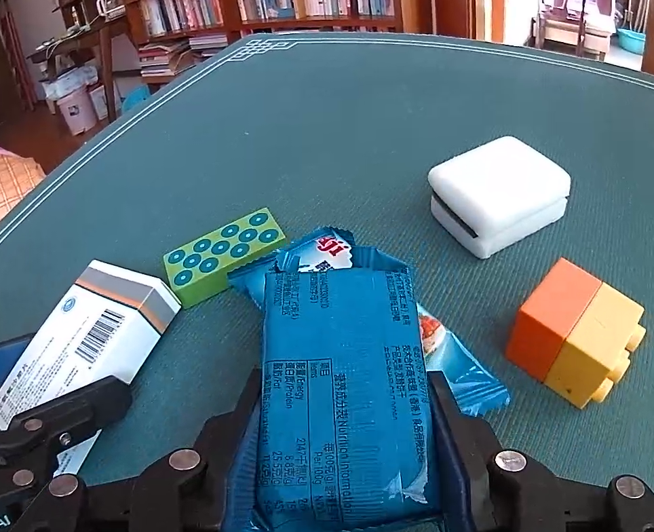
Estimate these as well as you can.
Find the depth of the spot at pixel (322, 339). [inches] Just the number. 4.3
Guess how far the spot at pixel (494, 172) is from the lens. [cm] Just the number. 18.2
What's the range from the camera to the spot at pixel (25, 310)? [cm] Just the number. 21.8
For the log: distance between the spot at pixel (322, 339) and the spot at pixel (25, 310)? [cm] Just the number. 22.3
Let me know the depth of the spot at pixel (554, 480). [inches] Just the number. 2.5
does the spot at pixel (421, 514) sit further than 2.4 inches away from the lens Yes.
